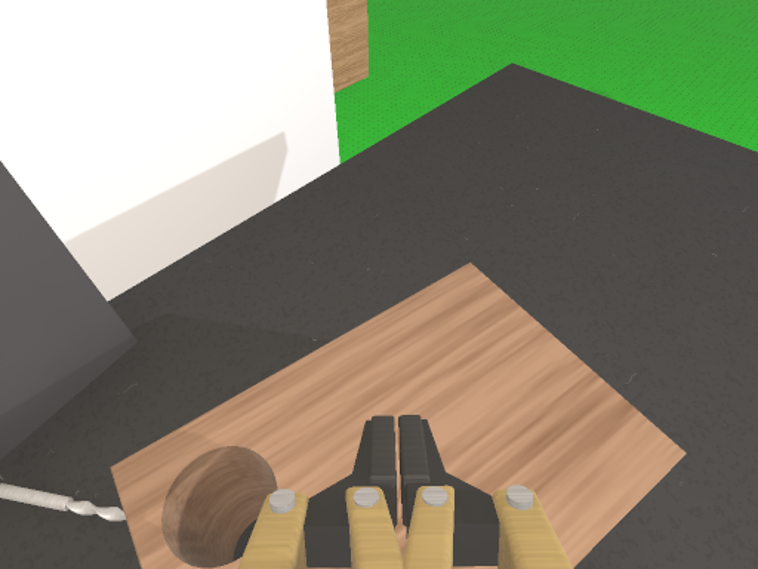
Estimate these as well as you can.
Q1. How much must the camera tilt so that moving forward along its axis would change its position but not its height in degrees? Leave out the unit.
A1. 50

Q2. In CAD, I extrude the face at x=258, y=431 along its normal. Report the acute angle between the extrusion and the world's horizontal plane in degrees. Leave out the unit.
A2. 90

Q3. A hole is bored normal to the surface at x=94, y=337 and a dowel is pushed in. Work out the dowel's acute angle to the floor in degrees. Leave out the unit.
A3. 0

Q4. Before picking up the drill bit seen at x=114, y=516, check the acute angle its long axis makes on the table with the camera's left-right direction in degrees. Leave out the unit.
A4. 10

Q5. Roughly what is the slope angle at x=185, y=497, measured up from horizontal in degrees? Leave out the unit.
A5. 90

